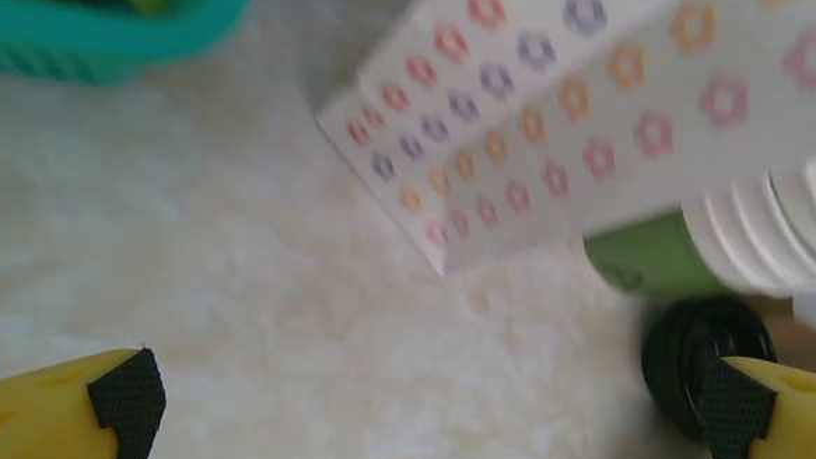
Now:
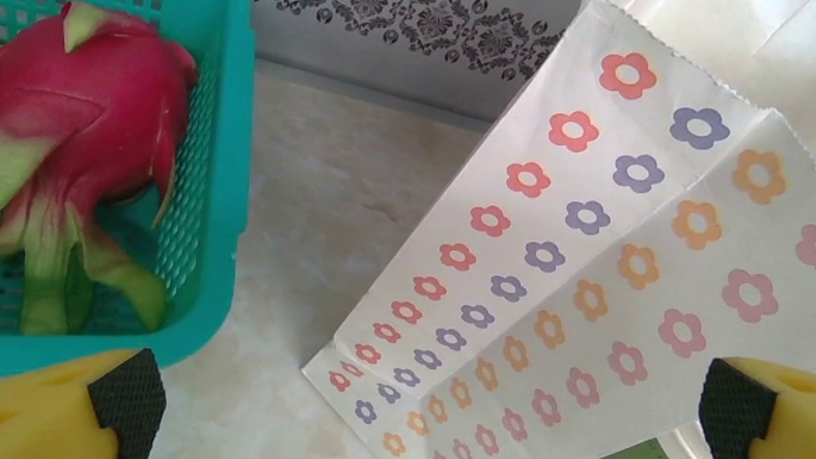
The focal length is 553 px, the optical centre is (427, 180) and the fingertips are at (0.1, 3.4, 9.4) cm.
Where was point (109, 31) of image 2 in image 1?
out of view
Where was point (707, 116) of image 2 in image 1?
out of view
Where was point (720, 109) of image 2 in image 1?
out of view
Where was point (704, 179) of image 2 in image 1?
out of view
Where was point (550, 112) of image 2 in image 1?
out of view
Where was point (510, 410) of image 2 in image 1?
[552, 164]
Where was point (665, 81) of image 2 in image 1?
out of view
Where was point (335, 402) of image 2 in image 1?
[349, 157]
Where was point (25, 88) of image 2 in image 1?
out of view
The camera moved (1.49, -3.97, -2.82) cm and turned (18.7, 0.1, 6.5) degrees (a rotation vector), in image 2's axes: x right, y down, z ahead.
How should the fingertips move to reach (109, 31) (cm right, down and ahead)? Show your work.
Same point in image 1: out of view, so can't triangulate
Depth ≈ 27.7 cm
Right of the camera ≈ -16.1 cm
Down from the camera ≈ -7.6 cm
Offset = (right, down, depth) - fingertips = (-16.1, -7.6, 27.7) - (0.1, 3.4, 9.4) = (-16.2, -11.0, 18.3) cm
Would closing now pinch that exact spot? no
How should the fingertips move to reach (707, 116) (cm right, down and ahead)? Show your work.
Same point in image 1: out of view, so can't triangulate
Depth ≈ 13.7 cm
Right of the camera = (x - centre x) * depth / focal length = (707 - 427) * 13.7 / 553 = 6.9 cm
Down from the camera = (y - centre y) * depth / focal length = (116 - 180) * 13.7 / 553 = -1.6 cm
Offset = (right, down, depth) - fingertips = (6.9, -1.6, 13.7) - (0.1, 3.4, 9.4) = (6.8, -5.0, 4.3) cm
Would closing now pinch that exact spot? no
